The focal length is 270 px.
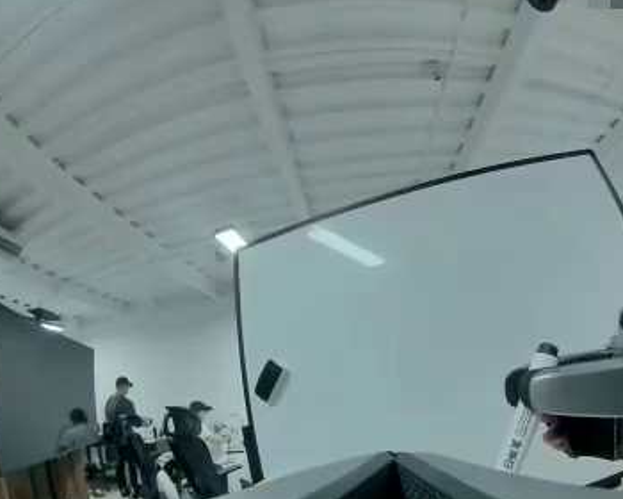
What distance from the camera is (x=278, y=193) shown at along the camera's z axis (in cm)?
266.0

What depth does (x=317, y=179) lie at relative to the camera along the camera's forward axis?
2.523 m

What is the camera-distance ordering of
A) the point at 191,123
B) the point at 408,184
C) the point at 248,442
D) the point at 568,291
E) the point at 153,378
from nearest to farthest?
the point at 568,291, the point at 248,442, the point at 191,123, the point at 408,184, the point at 153,378

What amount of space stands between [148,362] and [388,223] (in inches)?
183.98

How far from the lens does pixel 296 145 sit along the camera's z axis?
2.163 meters

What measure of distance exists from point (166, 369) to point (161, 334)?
57.3 centimetres

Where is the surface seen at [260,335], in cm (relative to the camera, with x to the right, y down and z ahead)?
(-15.7, 24.8, 78.9)

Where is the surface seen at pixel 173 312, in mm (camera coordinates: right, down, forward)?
(-2249, 913, 4294)

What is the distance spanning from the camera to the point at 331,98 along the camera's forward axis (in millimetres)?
1807

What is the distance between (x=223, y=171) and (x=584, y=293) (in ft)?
8.093

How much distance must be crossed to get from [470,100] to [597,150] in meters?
1.807

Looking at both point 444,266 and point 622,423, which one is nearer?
point 622,423

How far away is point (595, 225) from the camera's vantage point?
1.517 feet

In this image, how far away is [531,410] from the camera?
0.318ft

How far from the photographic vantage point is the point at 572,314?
1.384 feet

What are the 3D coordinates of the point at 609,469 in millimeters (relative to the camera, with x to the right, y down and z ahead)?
(645, 473, 220)

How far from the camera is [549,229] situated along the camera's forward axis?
521mm

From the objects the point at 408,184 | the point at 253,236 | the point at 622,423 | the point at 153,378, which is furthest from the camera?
the point at 153,378

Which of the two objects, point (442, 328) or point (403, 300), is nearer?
point (442, 328)

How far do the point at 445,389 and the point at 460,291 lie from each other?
244mm

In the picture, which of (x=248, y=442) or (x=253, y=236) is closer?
(x=248, y=442)

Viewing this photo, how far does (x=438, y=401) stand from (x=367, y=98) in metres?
1.911

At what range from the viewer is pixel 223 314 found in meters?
4.089
